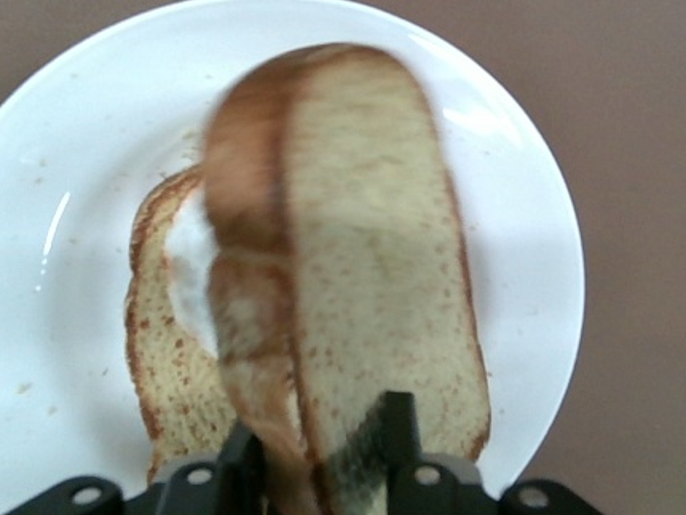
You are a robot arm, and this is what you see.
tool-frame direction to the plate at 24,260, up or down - up
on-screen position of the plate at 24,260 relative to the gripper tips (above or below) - above
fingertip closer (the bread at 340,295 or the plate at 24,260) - the bread
